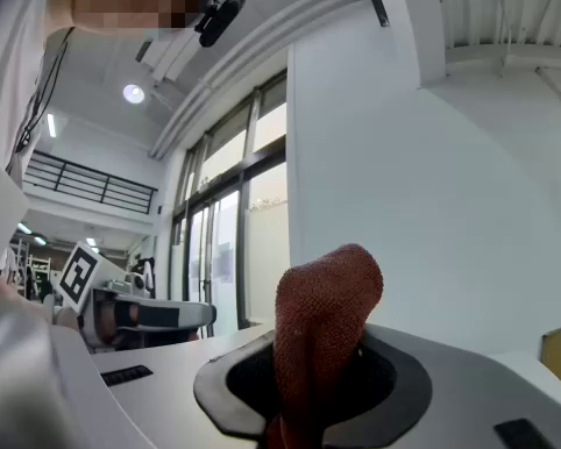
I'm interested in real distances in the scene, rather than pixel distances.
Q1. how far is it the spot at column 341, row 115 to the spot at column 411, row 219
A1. ~934 millimetres

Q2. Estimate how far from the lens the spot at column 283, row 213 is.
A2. Approximately 1742 millimetres.

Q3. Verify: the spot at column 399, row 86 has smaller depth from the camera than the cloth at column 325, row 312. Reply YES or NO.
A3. NO

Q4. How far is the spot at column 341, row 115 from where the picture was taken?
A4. Maybe 1164 millimetres.

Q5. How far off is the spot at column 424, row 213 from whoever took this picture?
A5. About 697 millimetres.

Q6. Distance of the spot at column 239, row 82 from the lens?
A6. Roughly 2897 millimetres.

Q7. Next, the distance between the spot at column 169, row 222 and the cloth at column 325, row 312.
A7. Looks like 4360 millimetres.

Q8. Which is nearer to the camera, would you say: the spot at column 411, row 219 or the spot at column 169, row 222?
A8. The closer one is the spot at column 411, row 219.

